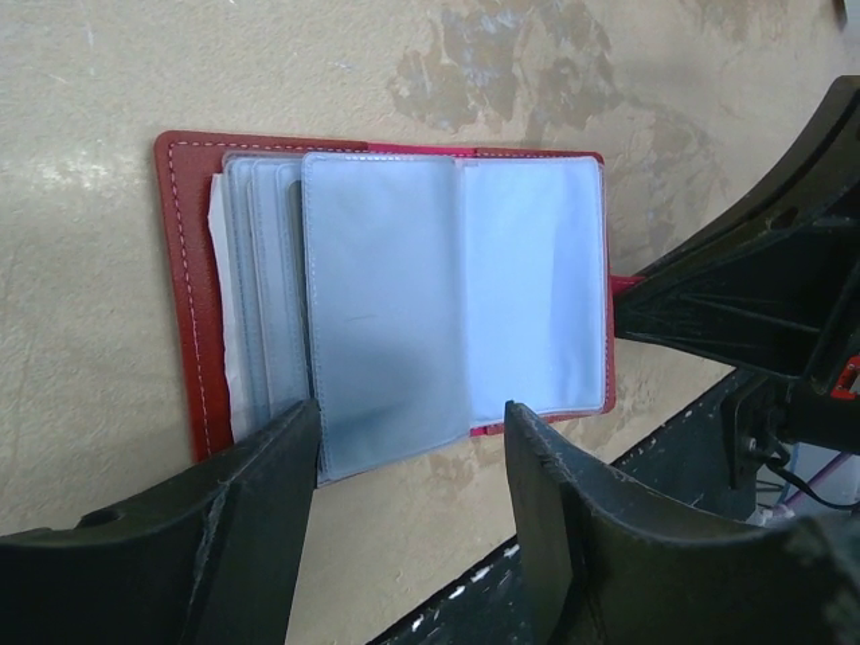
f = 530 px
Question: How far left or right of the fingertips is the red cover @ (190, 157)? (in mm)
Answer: left: 53mm

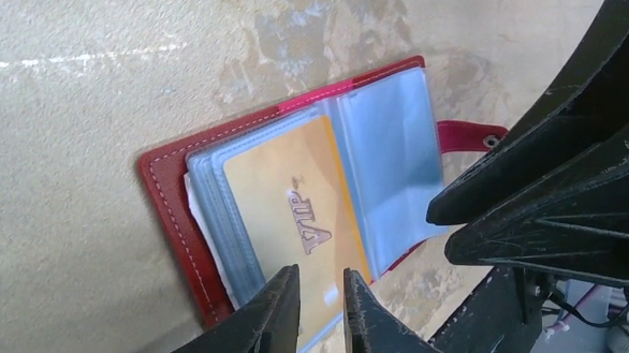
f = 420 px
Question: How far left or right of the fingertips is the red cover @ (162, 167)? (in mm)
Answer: left: 50mm

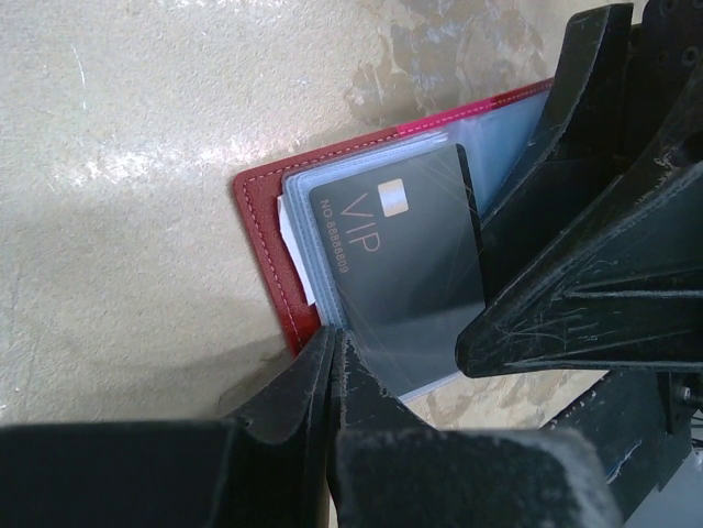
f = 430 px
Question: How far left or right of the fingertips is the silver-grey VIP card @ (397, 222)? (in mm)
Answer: right: 21mm

